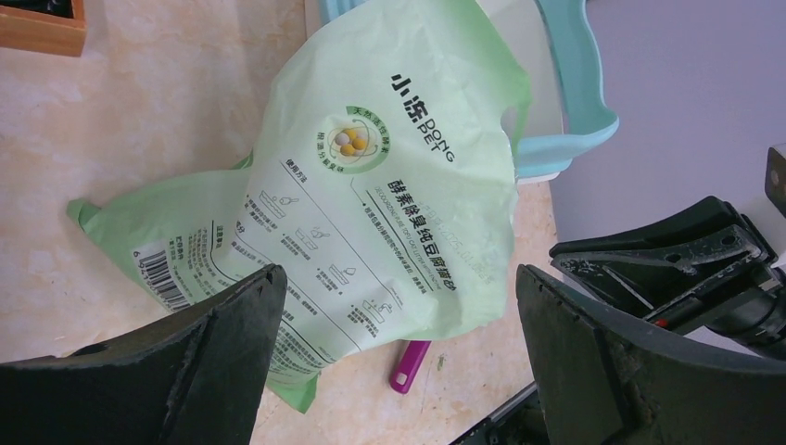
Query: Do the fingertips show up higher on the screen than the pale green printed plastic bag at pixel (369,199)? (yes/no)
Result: No.
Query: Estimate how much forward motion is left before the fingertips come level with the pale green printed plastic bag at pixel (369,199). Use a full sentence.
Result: The forward distance from the fingertips along the gripper's pointing direction to the pale green printed plastic bag at pixel (369,199) is 113 millimetres.
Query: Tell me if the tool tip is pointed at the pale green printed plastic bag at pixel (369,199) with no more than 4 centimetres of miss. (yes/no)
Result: no
